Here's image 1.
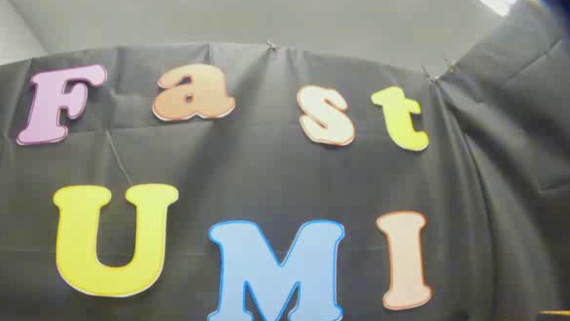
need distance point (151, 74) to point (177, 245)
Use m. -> Looks like 0.641 m.
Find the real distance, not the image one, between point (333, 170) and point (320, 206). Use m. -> Just about 0.133 m.
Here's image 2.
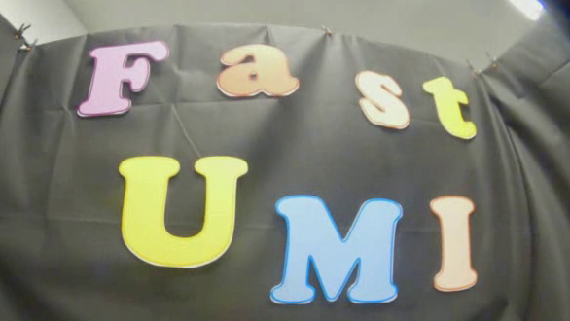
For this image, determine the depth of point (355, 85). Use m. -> Maybe 1.022 m.
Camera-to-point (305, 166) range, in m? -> 0.875 m from the camera.
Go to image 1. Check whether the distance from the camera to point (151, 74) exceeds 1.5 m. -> No.
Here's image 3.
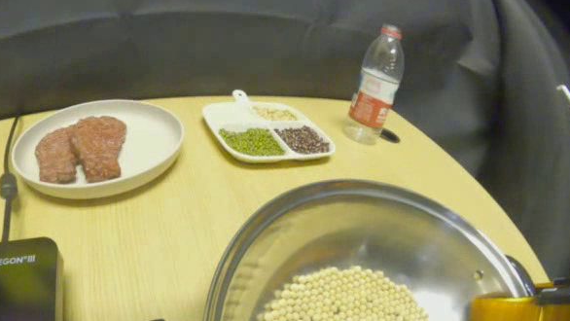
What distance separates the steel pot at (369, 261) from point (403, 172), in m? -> 0.247 m or so.
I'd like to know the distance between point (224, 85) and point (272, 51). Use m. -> Around 0.117 m, point to point.
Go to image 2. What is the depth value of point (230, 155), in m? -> I'd estimate 0.850 m.
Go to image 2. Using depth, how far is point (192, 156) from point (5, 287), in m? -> About 0.720 m.
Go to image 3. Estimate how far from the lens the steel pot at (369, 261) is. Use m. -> That's 0.251 m.
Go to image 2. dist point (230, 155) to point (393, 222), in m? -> That's roughly 0.521 m.
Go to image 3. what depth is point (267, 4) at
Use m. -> Depth: 0.486 m.
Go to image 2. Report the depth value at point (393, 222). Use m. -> Close to 0.877 m.
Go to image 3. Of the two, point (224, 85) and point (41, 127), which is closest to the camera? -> point (41, 127)
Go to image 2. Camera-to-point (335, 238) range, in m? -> It's about 0.819 m away.
